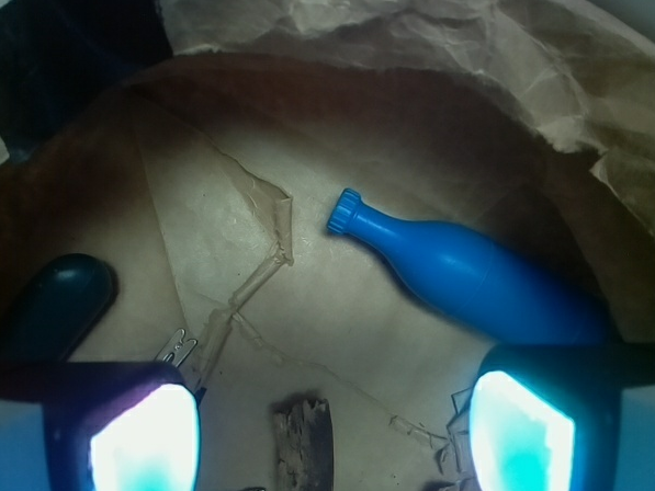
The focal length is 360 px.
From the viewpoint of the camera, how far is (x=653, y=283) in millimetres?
97

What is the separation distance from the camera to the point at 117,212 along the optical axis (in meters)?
0.14

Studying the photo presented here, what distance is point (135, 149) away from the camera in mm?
143

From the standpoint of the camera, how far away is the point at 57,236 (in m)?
0.14

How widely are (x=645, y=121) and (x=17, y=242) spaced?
8.07 inches

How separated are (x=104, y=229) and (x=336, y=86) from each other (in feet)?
0.35

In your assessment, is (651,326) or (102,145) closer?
(651,326)

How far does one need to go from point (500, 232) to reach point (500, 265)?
23 millimetres

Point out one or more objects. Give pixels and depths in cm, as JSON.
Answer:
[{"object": "brown wood shard", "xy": [305, 452], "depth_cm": 13.5}, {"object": "blue bottle", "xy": [464, 274], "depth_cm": 12.7}]

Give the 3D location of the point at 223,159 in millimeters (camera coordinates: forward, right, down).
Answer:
(146, -42, -35)

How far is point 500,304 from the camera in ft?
0.42

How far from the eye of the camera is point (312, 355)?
0.488 feet

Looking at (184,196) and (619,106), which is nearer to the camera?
(619,106)

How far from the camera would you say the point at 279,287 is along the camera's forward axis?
0.15 meters

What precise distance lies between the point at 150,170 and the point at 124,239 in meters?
0.03

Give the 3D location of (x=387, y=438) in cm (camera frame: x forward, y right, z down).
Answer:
(15.0, 2.6, 8.2)

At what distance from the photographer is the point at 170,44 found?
7.1 cm
